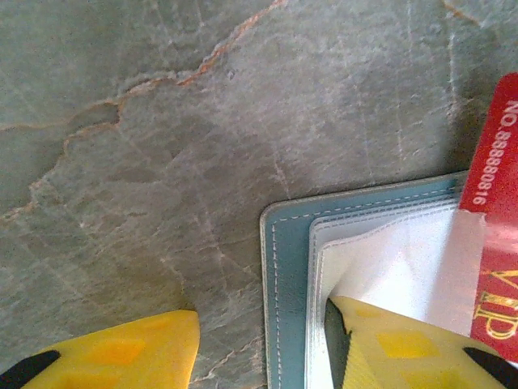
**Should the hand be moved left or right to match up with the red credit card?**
Right.

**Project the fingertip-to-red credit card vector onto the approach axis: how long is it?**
0.8cm.

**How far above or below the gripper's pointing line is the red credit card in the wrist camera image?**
Up: 3.6cm.

